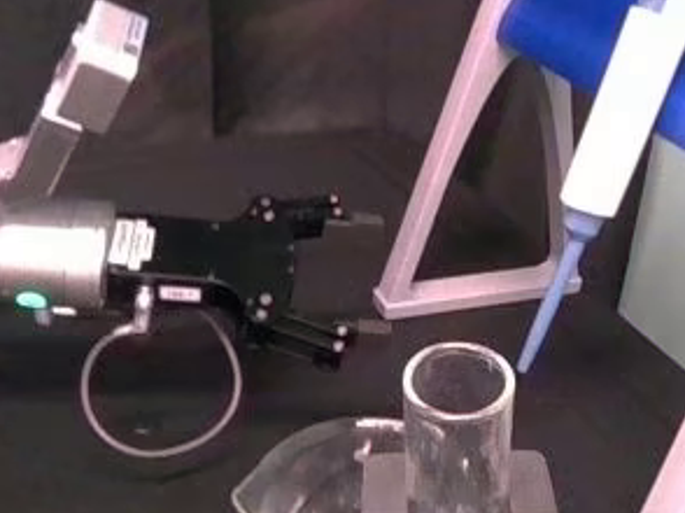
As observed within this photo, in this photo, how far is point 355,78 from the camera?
0.95 metres

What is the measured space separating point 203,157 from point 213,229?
0.40 metres

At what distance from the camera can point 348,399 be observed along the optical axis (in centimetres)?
57.7

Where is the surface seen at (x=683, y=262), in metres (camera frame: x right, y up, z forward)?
(0.391, -0.006, 1.036)

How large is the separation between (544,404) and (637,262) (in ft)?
1.89

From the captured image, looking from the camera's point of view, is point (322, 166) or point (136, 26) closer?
point (136, 26)

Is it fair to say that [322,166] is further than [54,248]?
Yes

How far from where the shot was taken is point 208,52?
88.4cm

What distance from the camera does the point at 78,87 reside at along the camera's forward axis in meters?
0.38

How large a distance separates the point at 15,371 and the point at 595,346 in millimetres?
387

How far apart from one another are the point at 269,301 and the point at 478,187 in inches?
23.53

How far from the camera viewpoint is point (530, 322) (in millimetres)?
677

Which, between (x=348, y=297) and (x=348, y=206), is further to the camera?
(x=348, y=206)

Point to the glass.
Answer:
(457, 493)

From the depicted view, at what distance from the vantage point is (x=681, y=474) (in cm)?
41.0

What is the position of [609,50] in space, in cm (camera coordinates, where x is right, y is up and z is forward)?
(14.4, 11.1, 48.2)

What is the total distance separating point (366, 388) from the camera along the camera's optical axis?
0.59 metres

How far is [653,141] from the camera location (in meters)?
1.04
